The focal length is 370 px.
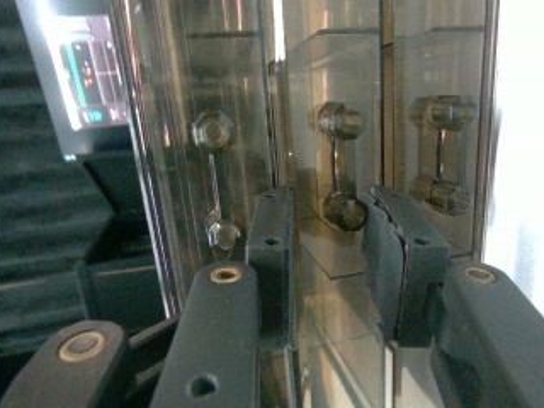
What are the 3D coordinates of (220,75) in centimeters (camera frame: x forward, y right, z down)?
(8.7, -1.2, -3.0)

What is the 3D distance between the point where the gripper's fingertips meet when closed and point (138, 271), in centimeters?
116.3

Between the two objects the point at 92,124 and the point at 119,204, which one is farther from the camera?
the point at 119,204

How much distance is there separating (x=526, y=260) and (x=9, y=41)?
158.8cm

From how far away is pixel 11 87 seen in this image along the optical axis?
1308mm

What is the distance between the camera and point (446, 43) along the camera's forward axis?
0.090 m

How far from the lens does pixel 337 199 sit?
0.308ft

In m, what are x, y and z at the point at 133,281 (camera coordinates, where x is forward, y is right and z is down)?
(1.181, -0.431, 0.242)

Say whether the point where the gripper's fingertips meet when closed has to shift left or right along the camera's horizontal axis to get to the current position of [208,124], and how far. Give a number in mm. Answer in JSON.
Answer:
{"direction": "left", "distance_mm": 32}

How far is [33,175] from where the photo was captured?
4.625 ft

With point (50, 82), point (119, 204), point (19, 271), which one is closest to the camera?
point (50, 82)

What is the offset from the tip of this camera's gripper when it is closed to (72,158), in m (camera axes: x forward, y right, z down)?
(1.143, -0.673, -0.156)

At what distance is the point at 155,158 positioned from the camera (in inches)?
3.61

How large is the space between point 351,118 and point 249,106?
2.5 centimetres

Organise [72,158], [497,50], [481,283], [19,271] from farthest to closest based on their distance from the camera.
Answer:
[19,271]
[72,158]
[497,50]
[481,283]

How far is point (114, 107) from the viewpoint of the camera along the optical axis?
1.210 metres

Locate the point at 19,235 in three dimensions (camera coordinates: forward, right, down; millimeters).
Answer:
(1466, -962, 120)

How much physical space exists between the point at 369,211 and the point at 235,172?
35 mm

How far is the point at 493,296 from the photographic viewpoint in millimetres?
60

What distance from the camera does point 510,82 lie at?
0.094 metres

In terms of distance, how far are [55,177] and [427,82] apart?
5.178ft

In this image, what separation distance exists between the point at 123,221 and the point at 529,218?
57.91 inches

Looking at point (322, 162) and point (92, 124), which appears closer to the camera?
point (322, 162)

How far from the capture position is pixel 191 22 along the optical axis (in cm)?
8.3

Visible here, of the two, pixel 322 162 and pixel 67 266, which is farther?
pixel 67 266

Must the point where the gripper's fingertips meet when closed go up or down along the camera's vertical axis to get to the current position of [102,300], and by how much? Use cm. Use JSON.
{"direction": "down", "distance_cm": 29.2}

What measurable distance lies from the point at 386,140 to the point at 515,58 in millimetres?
40
